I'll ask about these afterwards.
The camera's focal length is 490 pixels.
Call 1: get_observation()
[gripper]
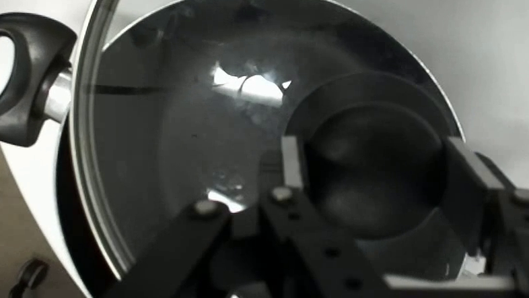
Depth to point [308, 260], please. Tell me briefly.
Estimated at 9.6 cm.
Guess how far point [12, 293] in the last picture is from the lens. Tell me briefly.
About 130.3 cm.
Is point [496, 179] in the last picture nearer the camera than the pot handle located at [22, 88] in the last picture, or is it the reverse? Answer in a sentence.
Pretty sure it's point [496, 179] in the last picture.
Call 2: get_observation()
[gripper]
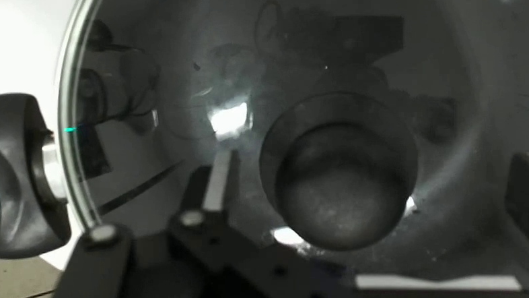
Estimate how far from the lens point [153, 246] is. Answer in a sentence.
Point [153, 246] sits about 11.6 cm away.
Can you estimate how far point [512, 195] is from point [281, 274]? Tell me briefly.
Close to 10.1 cm.
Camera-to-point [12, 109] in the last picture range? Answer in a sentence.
The depth is 23.9 cm.
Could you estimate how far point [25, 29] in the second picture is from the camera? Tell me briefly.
Roughly 31.9 cm.
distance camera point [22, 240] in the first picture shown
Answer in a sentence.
Its depth is about 133.4 cm.
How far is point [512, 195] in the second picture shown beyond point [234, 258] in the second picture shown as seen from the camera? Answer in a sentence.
Point [512, 195] in the second picture shown is farther by 5.8 cm.
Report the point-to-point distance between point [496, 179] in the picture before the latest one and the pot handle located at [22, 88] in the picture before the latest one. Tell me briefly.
Best guess: 26.5 cm.
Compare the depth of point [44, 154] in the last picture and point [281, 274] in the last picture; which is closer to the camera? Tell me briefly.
Going with point [281, 274] in the last picture.
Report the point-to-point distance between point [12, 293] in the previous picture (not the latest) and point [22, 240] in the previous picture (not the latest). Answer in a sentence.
They're about 13.1 cm apart.
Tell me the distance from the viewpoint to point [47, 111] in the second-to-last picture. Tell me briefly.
30.3 cm from the camera.
